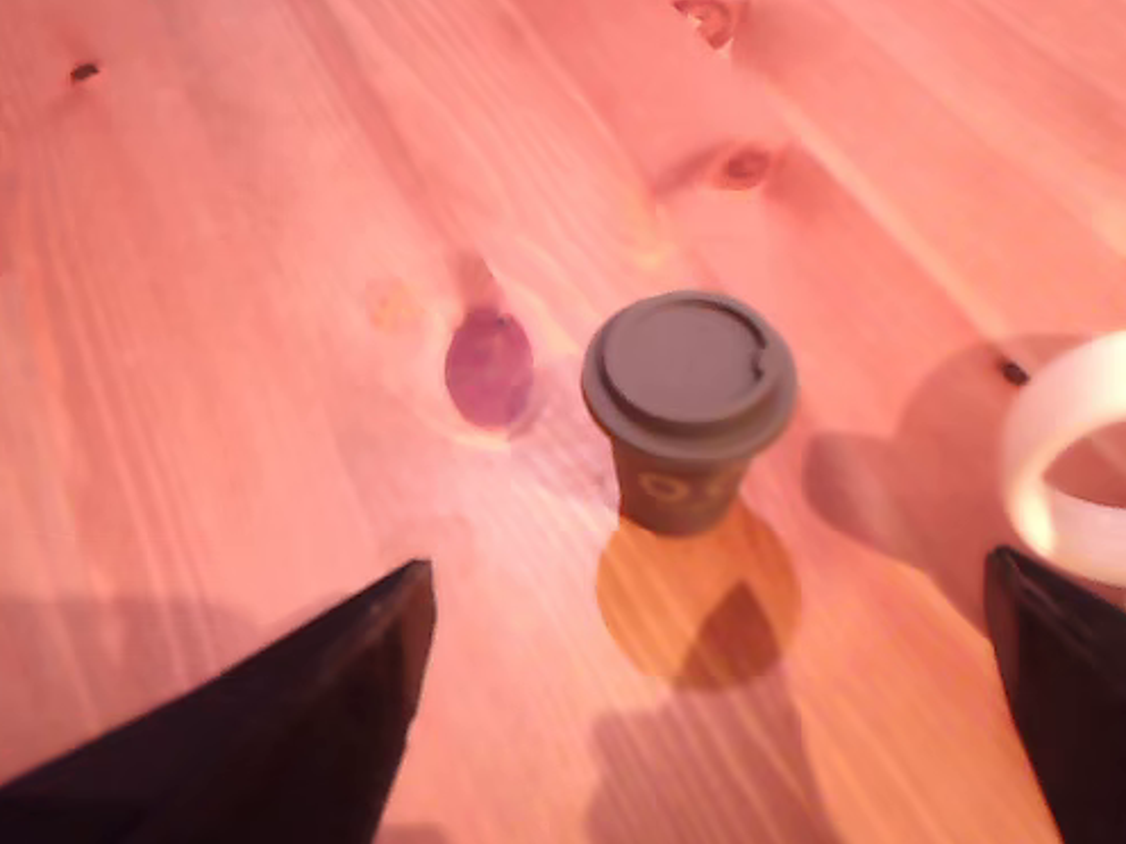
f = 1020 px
the cup at x=688, y=377 - width: 3.4 cm.
